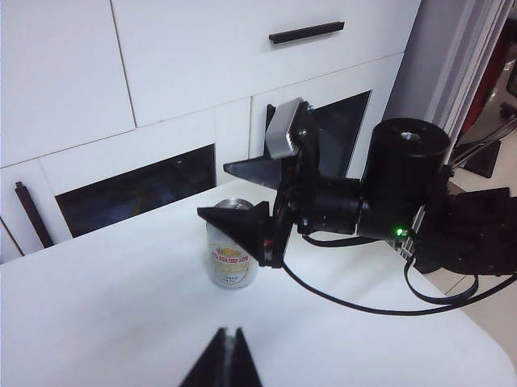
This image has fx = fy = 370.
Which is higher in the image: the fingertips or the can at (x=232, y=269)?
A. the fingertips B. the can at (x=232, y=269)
B.
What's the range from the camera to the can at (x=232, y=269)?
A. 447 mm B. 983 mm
A.
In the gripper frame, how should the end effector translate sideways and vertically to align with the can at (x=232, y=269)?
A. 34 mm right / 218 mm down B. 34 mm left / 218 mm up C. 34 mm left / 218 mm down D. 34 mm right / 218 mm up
C.
